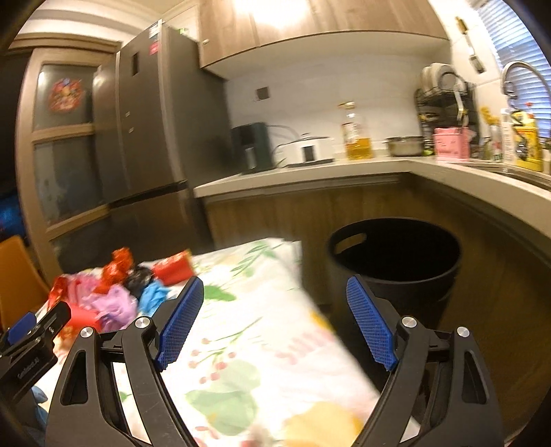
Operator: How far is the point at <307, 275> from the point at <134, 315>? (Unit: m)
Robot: Looks like 0.846 meters.
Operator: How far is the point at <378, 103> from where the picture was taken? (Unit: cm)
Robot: The depth is 112.5 centimeters.
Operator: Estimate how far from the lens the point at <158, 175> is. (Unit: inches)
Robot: Maybe 35.4 inches.
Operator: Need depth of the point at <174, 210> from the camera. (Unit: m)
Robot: I'd estimate 0.941 meters.
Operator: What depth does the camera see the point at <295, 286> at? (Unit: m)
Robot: It's about 0.384 meters away.
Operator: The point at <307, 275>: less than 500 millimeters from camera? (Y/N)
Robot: N
